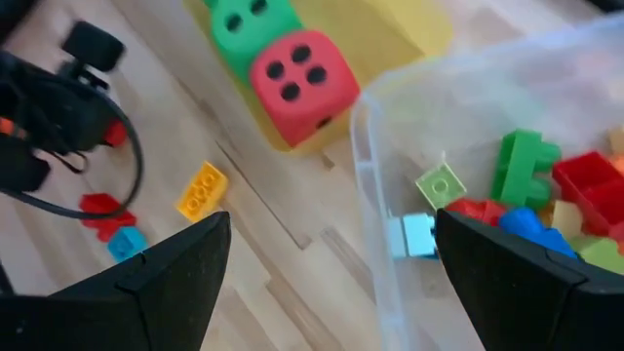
Query: What is the fingertip distance to the lime green block at pixel (443,189)? Answer in inches.
Result: Around 8.1 inches.
Query: I want to touch the red block at pixel (302,78). How should I move, in my own frame? Answer in inches.
Result: Left: 0.7 inches, up: 1.5 inches and forward: 7.0 inches.
Query: how far should the hand go to the side and up or down to be in front of the blue block at pixel (129,242)
Answer in inches.
Result: Left: 8.8 inches and down: 5.8 inches.
Query: Quick one: fingertip distance to the yellow block at pixel (205,191)? Answer in inches.
Result: Around 10.8 inches.
